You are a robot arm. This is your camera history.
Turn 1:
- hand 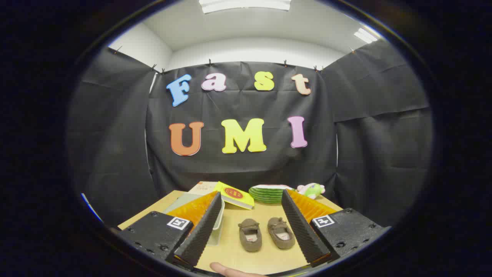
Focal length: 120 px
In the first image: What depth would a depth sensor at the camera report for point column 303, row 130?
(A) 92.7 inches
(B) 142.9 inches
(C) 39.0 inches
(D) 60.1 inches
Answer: C
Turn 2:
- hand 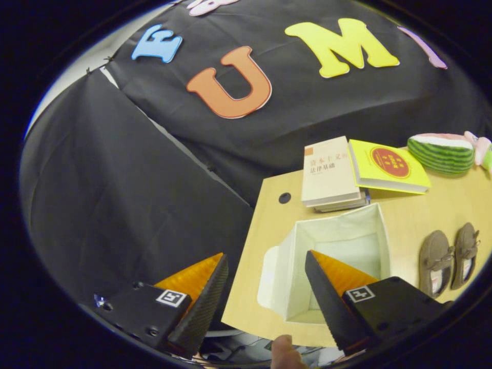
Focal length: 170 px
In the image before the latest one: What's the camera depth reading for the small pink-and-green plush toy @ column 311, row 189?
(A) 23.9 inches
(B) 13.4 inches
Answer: A
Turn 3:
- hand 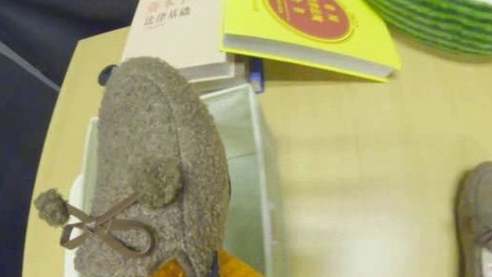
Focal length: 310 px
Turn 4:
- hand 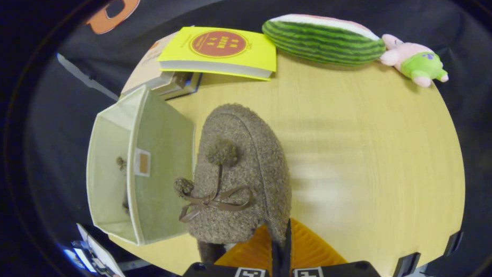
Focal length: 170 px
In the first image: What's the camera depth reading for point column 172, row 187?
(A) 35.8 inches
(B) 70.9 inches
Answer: A
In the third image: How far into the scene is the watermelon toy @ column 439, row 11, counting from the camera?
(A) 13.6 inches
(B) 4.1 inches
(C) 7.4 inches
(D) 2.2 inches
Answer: A
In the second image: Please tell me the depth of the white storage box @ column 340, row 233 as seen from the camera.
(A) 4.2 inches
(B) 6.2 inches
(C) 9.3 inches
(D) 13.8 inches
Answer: D
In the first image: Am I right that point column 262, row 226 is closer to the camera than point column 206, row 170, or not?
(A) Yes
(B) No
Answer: A
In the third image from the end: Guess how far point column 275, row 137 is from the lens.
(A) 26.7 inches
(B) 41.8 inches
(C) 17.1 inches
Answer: A
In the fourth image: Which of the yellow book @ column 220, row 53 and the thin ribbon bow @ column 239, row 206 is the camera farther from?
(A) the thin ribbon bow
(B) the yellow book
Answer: B
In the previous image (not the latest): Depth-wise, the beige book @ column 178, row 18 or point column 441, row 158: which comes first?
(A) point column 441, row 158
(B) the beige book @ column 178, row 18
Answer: A
